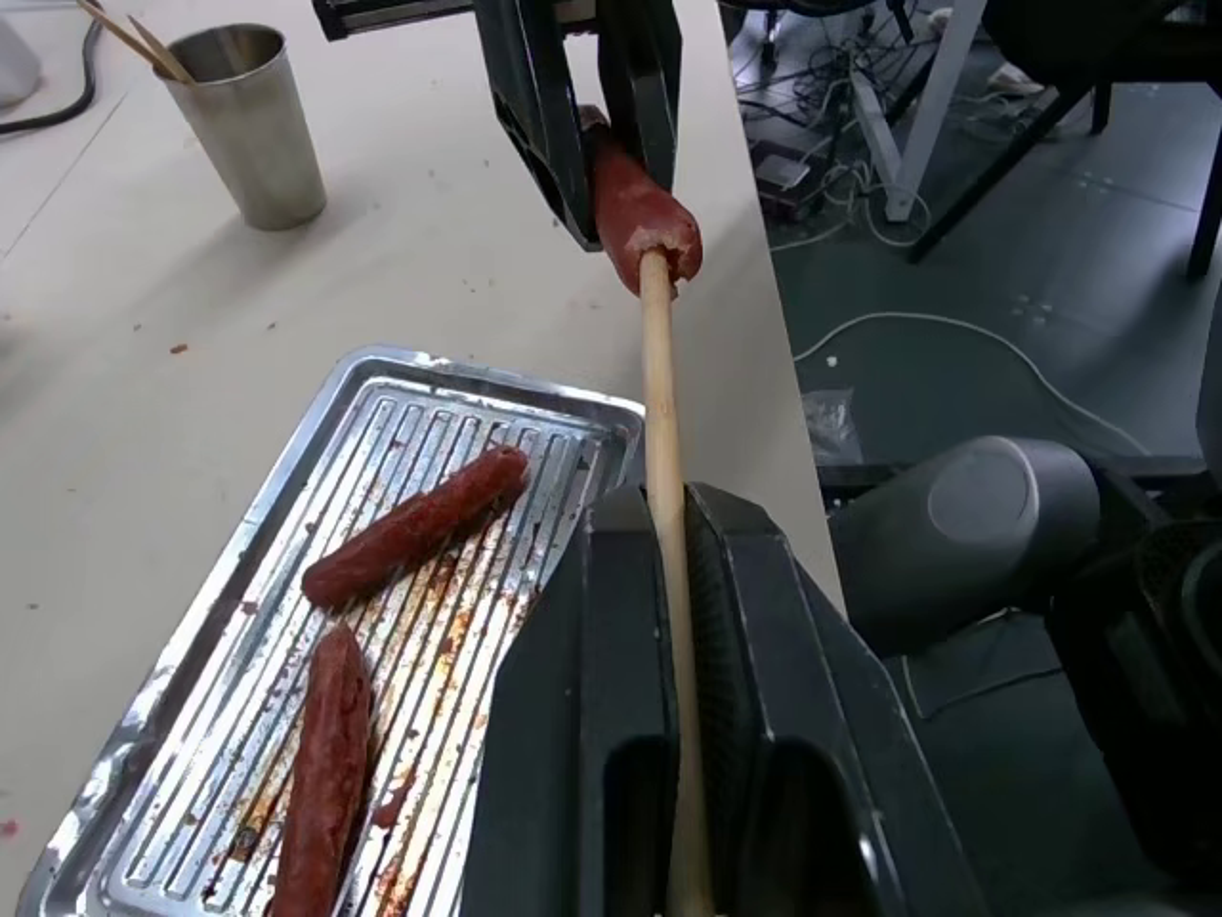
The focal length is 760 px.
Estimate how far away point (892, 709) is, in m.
0.061
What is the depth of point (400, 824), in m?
0.215
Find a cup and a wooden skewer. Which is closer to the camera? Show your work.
Cup: pixel (251, 119), depth ≈ 35.7 cm
Wooden skewer: pixel (663, 409), depth ≈ 10.4 cm
Compare the depths: 10.4 < 35.7
Closer: wooden skewer
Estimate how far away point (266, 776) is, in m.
0.226
